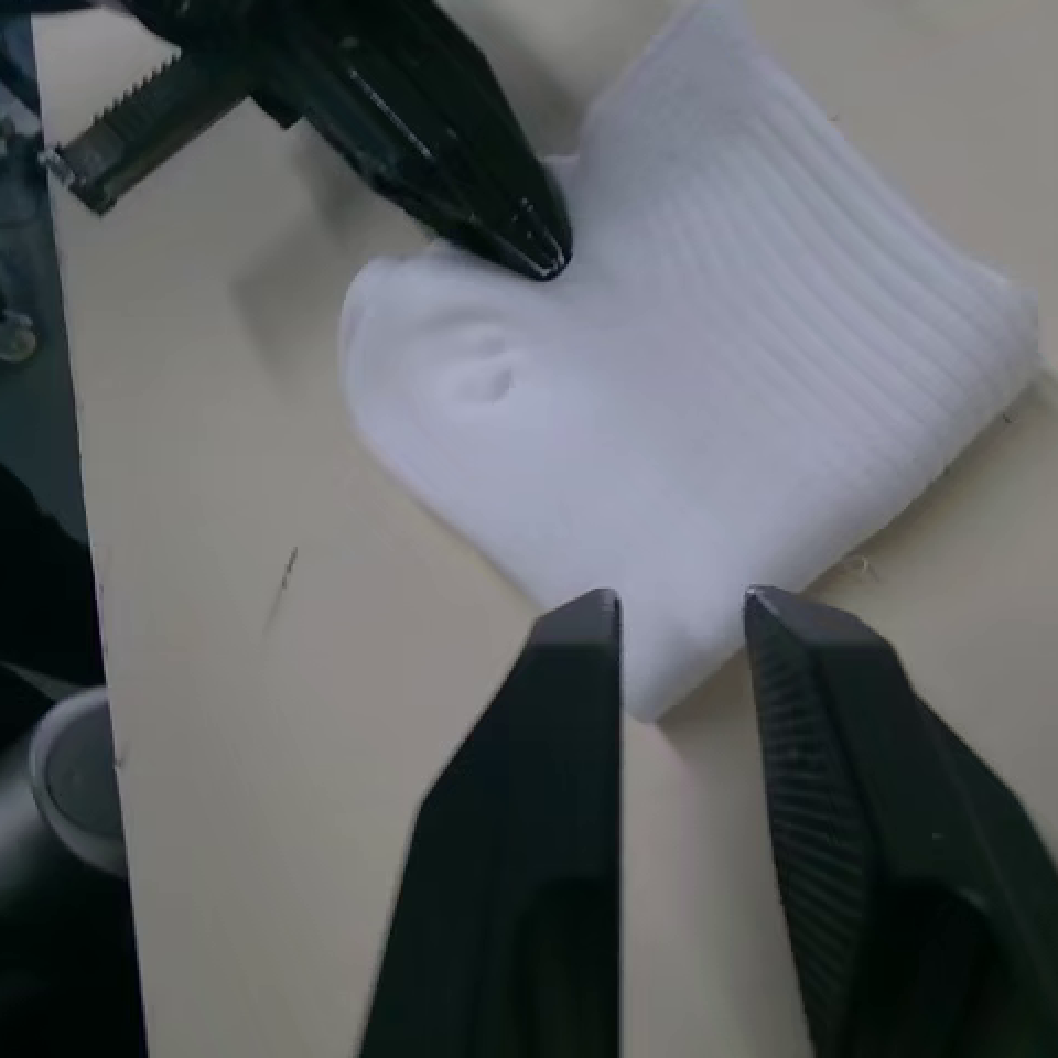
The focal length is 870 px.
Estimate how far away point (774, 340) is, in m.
0.135
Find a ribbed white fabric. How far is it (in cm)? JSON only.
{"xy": [682, 424], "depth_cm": 13.9}
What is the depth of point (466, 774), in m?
0.068
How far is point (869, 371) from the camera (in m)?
0.125
